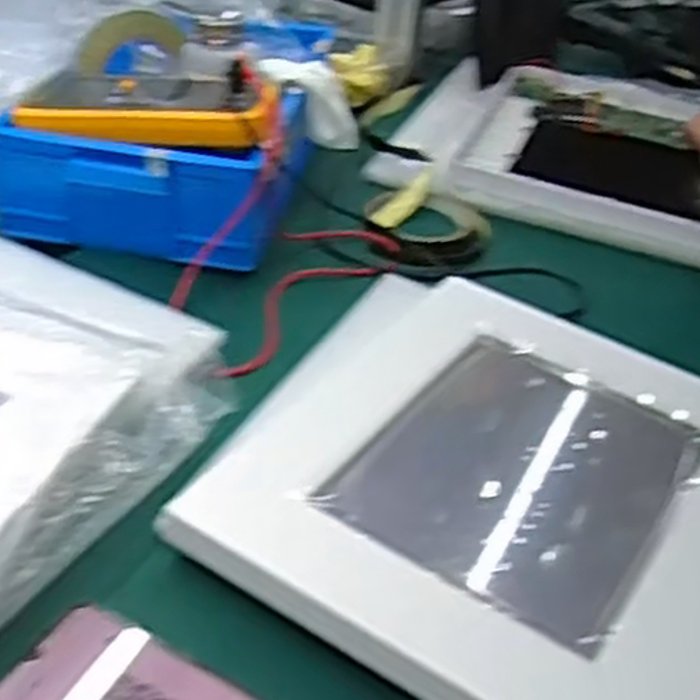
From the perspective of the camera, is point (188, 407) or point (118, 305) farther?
point (118, 305)

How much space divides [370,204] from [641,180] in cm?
24.3

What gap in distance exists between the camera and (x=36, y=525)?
1.558 ft

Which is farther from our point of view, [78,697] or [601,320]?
[601,320]

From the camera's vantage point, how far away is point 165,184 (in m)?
0.70

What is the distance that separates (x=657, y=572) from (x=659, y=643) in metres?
0.04

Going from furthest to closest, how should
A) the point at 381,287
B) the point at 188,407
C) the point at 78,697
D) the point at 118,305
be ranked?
the point at 381,287 > the point at 118,305 > the point at 188,407 > the point at 78,697

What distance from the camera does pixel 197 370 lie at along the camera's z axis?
0.58 meters

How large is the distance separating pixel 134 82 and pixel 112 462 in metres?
0.34

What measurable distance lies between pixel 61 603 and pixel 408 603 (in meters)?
0.16

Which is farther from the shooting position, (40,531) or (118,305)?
(118,305)

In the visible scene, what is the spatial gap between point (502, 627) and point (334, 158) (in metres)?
0.52

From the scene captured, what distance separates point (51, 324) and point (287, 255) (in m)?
0.23

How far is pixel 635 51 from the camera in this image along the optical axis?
1216 millimetres

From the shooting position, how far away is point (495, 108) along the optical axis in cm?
102.3

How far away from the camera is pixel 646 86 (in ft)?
3.65

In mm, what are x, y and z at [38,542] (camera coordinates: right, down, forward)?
(-138, 85, 471)

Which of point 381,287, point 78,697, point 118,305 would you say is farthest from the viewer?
point 381,287

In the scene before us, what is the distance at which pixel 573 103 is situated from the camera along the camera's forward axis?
1052 millimetres

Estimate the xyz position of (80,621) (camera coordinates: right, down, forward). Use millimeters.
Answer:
(-120, 121, 479)

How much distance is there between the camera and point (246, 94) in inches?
28.78

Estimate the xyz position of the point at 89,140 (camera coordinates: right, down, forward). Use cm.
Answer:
(-17.6, -14.2, 69.9)

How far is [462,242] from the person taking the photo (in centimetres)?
83.3
